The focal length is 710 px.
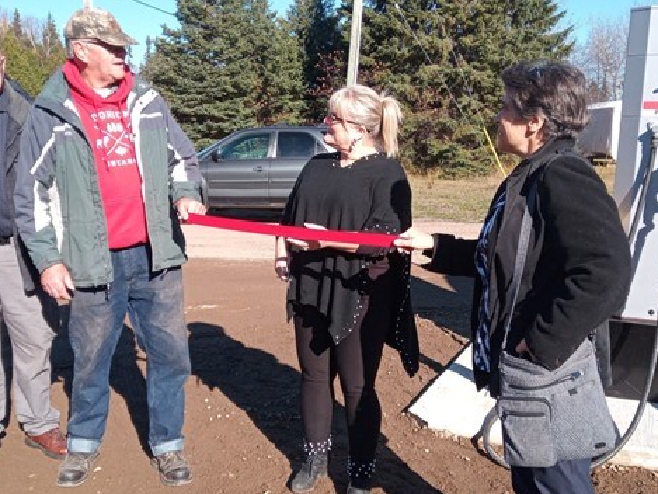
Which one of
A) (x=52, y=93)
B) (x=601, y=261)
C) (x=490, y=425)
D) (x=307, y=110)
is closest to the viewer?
(x=601, y=261)

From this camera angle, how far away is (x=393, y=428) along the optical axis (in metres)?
4.07

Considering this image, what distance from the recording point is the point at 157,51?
32729 millimetres

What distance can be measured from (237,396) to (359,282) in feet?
5.90

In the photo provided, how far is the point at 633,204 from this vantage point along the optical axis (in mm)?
4209

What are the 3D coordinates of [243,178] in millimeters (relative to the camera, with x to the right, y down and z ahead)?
(-1591, -1264, 13235)

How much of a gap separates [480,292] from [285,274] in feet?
3.98

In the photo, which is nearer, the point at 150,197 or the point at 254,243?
the point at 150,197

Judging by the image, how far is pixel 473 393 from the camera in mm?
4425

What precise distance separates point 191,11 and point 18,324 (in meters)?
30.3

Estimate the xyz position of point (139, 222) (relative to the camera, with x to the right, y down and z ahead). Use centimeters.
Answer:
(-86, -11, 324)

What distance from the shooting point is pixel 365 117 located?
3029 mm

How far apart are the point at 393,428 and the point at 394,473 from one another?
0.52m

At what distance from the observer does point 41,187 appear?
3.02 meters

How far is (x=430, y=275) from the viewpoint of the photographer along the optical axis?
827 cm

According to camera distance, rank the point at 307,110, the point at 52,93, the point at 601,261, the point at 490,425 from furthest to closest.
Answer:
the point at 307,110
the point at 490,425
the point at 52,93
the point at 601,261

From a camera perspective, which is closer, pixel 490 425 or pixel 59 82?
pixel 59 82

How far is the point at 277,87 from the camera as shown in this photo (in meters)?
31.7

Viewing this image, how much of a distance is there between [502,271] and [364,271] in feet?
3.29

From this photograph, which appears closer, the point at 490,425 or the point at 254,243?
the point at 490,425

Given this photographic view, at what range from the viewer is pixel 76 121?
3.01m

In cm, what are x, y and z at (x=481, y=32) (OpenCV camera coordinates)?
(579, -810, 2698)

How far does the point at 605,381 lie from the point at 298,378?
2.67 metres
